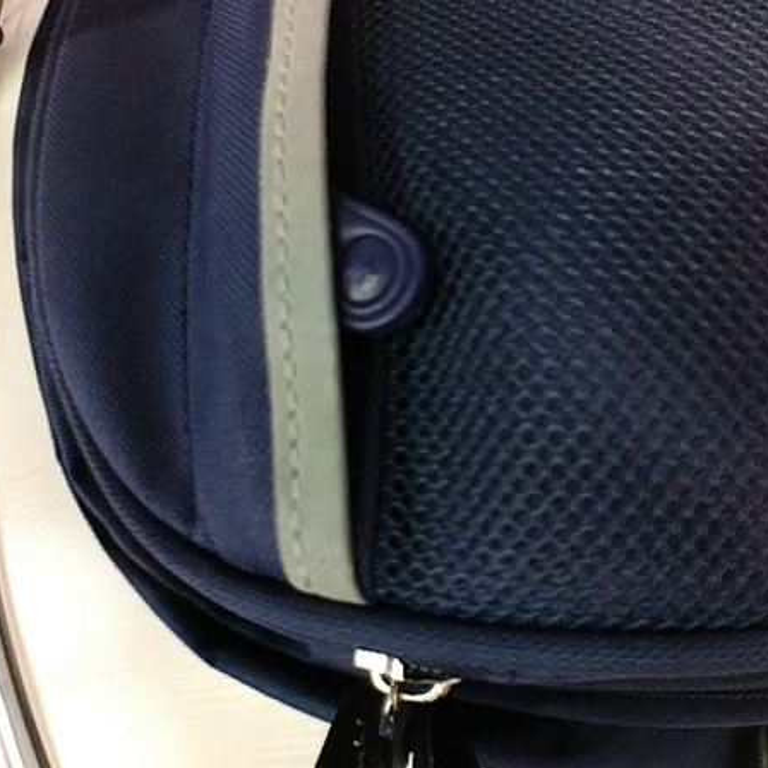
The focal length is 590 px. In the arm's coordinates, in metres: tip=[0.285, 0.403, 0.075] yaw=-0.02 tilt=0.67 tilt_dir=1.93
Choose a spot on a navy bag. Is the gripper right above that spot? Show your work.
Navy bag: at (506, 347)
Going straight down, the gripper lands at: (420, 708)
Error right in the image ≈ 0.019 m
Error up in the image ≈ 0.053 m
Image right, in the arm's axes = (cos(yaw), sin(yaw)) = (cos(-0.02), sin(-0.02)) = (1.000, -0.020)
Image up, in the arm's axes = (-sin(yaw), cos(yaw)) = (0.020, 1.000)
Move = error right × image right + error up × image up = 0.019 × (1.000, -0.020) + 0.053 × (0.020, 1.000) = (0.020, 0.053) m
Goal = tip + move = (0.285, 0.403) + (0.020, 0.053) = (0.305, 0.456) m
Distance to move = √(0.020² + 0.053²) = 0.057 m
Lined up (within 0.02 m)? 0.057 ≥ 0.02, so no
